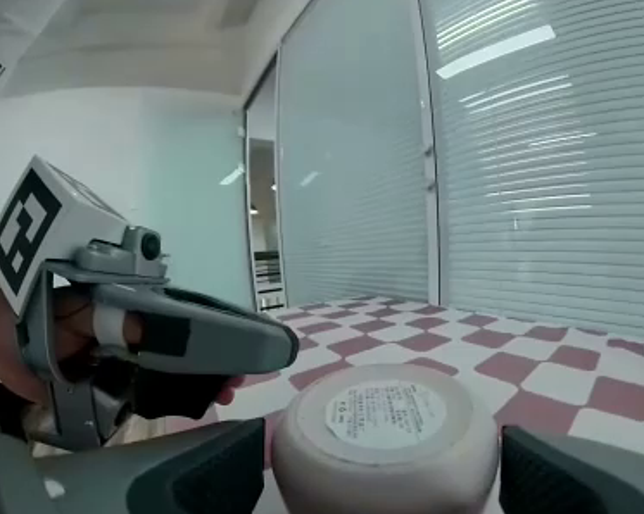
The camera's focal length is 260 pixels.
How far away does the cup @ (384,471) sit from the point where this was shot?
54mm
Is it more than 190mm from the camera to the spot at (525,332)? Yes or no?
Yes
So how far is the cup @ (384,471) from the spot at (363,245)?
871mm
Say which is more distant from the camera: the spot at (403,464) or the spot at (598,369).
The spot at (598,369)
What depth would a depth sensor at the camera report for the spot at (273,81)?
1900mm
which one closer to camera, the spot at (151,282) or the spot at (363,245)?
The spot at (151,282)
At what distance from the camera does the spot at (534,426) appear?
134mm
